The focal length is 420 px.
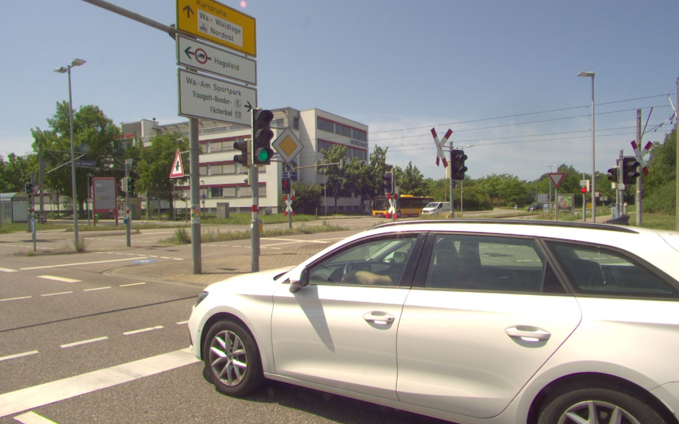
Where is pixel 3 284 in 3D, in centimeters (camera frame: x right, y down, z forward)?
(-721, 149, 908)

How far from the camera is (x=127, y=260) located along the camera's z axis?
13.4m

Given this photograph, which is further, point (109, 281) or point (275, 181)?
point (275, 181)

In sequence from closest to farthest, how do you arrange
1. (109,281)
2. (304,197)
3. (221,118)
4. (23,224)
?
1. (109,281)
2. (221,118)
3. (23,224)
4. (304,197)

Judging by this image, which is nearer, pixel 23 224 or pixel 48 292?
pixel 48 292

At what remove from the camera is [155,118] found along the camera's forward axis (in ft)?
236

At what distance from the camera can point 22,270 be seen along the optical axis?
11326 millimetres

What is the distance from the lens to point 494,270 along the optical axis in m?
3.72

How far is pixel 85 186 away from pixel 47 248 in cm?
4394

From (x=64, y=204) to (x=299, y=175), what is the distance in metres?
41.4

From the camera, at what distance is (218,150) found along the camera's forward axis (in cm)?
6112

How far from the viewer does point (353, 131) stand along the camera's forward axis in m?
70.9

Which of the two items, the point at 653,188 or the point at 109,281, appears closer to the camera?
the point at 109,281

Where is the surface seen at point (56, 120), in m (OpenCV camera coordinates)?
(-37.51, -11.70, 55.93)

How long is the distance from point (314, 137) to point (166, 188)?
21689 mm

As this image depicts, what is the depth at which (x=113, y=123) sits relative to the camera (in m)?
61.8

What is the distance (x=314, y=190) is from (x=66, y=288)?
4739 cm

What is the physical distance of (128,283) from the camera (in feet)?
29.9

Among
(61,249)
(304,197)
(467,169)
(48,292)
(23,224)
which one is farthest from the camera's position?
(304,197)

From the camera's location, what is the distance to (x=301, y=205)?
54.9 meters

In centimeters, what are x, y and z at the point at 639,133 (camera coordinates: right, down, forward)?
(1936, -490, 2677)

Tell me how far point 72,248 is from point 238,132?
144 feet

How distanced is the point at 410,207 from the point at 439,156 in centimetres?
4504
